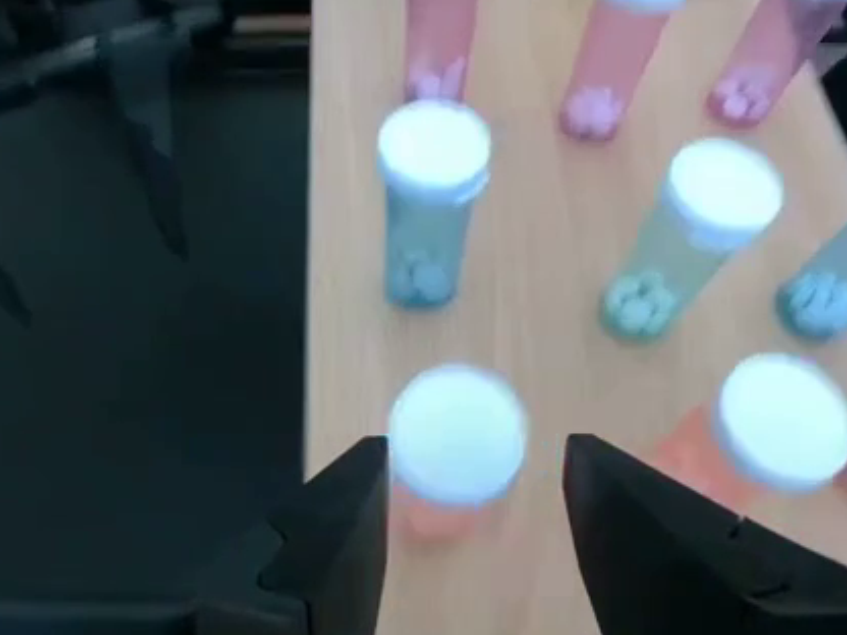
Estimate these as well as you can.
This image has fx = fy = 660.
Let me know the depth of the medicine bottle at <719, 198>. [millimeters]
156 millimeters
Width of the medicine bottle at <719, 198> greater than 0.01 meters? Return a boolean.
True
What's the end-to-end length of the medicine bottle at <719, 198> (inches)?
2.5 inches
